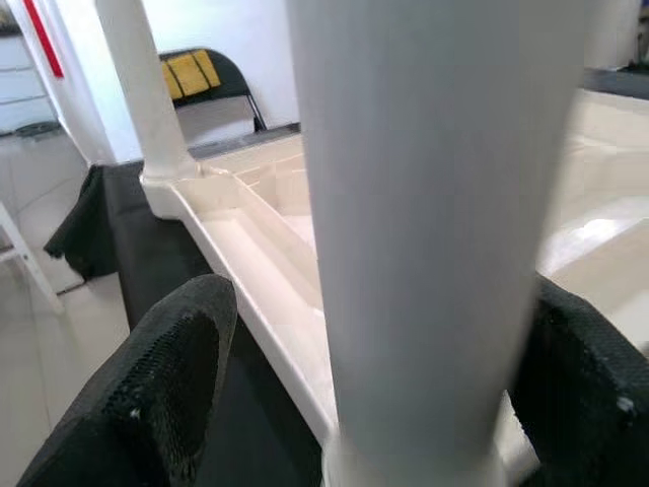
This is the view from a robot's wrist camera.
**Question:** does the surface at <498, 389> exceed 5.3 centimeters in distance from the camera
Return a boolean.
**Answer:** True

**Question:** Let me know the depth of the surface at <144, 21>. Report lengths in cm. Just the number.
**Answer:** 36.3

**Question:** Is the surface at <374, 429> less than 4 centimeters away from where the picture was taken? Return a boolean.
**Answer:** False

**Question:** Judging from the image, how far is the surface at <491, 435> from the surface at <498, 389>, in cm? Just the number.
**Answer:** 1.3

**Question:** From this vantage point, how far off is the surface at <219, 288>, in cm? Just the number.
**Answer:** 9.1

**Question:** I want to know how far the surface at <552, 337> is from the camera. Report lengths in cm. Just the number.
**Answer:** 6.9

